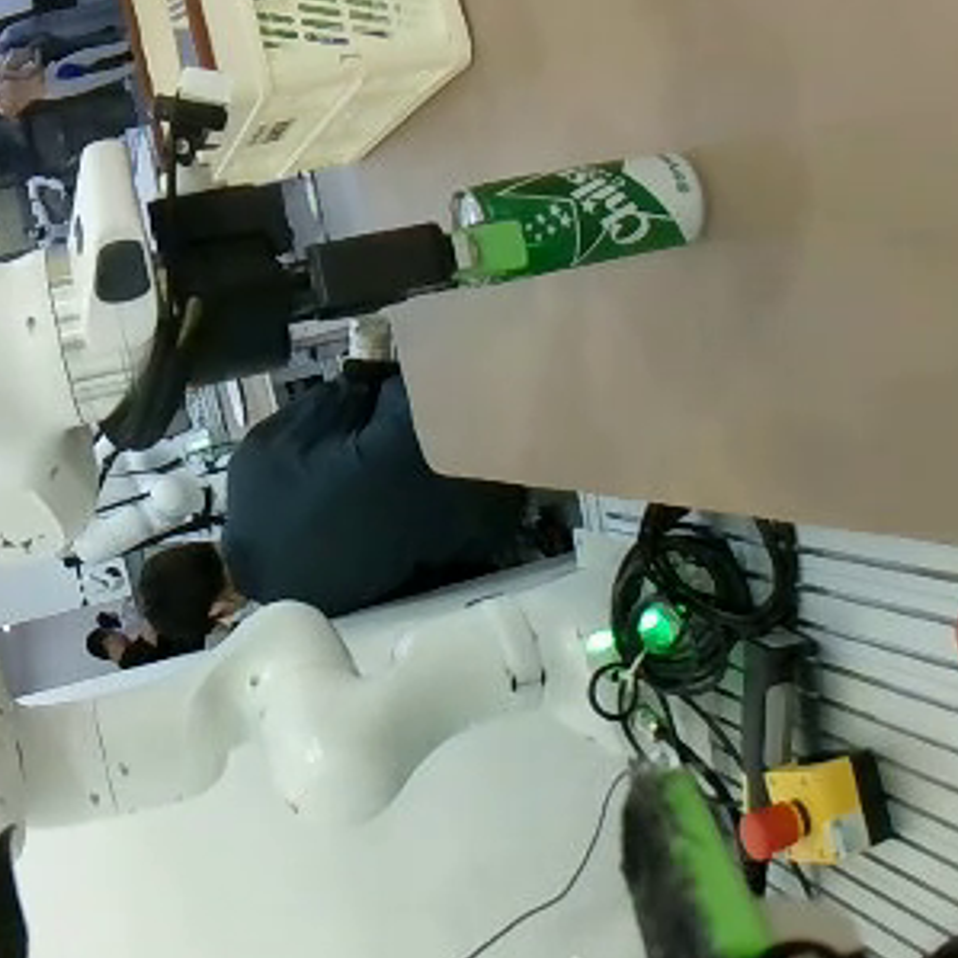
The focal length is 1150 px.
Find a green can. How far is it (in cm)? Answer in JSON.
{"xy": [610, 209], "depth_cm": 57.4}
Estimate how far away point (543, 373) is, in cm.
86.9
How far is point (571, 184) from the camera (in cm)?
57.3
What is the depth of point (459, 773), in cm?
189.4
